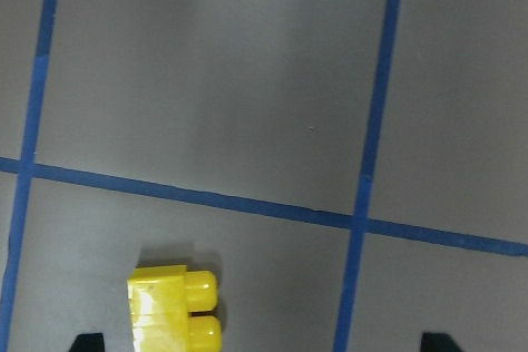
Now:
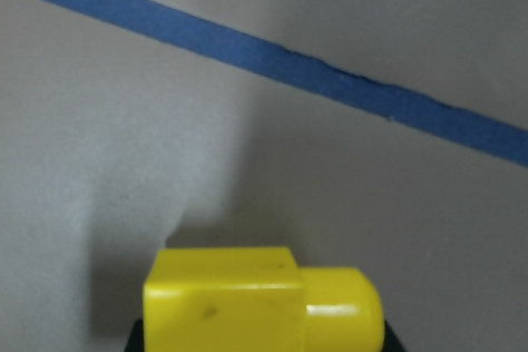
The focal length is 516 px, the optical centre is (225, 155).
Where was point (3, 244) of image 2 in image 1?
[58, 283]
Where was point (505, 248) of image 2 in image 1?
[268, 250]
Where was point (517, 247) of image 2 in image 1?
[273, 248]
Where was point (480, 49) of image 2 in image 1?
[241, 169]
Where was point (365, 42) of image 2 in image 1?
[193, 175]
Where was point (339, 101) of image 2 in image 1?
[187, 200]
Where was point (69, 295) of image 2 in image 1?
[89, 300]
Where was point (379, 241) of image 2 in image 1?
[215, 255]
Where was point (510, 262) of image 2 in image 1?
[272, 255]
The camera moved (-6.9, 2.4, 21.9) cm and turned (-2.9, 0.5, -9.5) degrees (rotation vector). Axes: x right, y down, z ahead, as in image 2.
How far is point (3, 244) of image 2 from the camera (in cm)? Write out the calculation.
Same point in image 1: (58, 283)
Lens distortion: small
Without the rotation = (58, 283) rotated by (2.9, -0.5, 9.5) degrees = (38, 227)
Shift in x = 38 − 3 = 35 px
Pixels from centre = 38 − 225 = -187 px
Depth = (focal length × move right − pixels from centre × move ahead) ÷ shift = (516 × (-6.9) − (-187) × 21.9) ÷ 35 = (-3560.4 − (-4095.3)) ÷ 35 = 534.9 ÷ 35 = 15.3 cm
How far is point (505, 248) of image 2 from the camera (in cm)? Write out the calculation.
Same point in image 1: (268, 250)
Lens distortion: small
Without the rotation = (268, 250) rotated by (2.9, -0.5, 9.5) degrees = (249, 229)
Shift in x = 249 − 505 = -256 px
Pixels from centre = 249 − 225 = 24 px
Depth = (focal length × move right − pixels from centre × move ahead) ÷ shift = (516 × (-6.9) − 24 × 21.9) ÷ (-256) = (-3560.4 − 525.6) ÷ (-256) = -4086 ÷ (-256) = 16.0 cm
